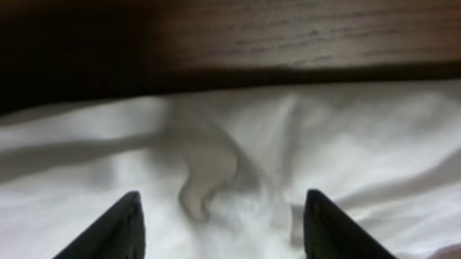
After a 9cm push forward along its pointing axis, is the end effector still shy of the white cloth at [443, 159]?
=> No.
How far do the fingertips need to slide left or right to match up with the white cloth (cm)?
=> 9.9cm to the right.
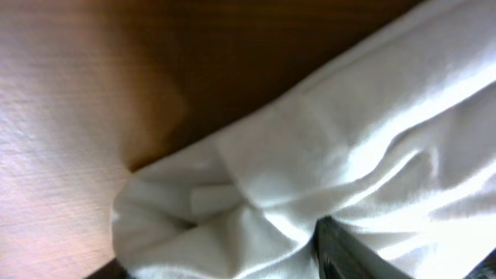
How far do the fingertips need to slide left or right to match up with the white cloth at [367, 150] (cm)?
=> 3.7cm to the right.
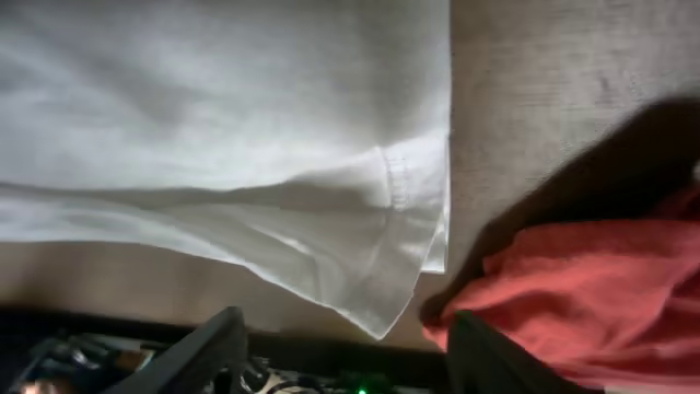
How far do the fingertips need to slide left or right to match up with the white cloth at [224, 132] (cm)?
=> 4.6cm to the left.
